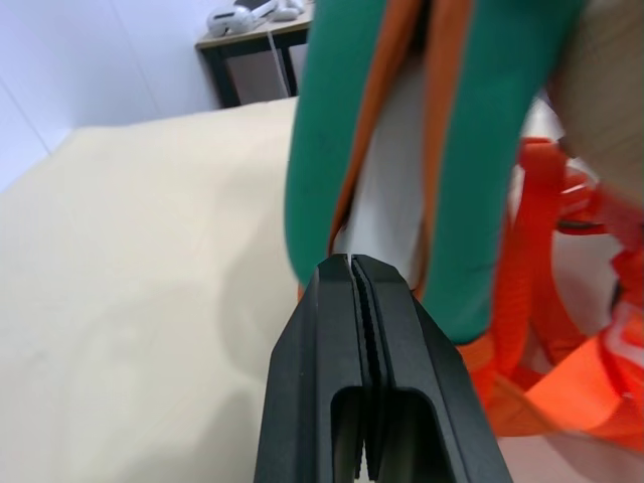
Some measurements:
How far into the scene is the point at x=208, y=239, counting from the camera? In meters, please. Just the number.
0.40
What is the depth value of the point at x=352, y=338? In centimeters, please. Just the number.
7
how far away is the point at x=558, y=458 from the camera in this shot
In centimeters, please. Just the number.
19
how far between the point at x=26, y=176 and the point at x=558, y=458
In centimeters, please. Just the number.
77
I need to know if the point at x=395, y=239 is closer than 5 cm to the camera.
Nope.
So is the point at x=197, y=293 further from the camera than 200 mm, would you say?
Yep.
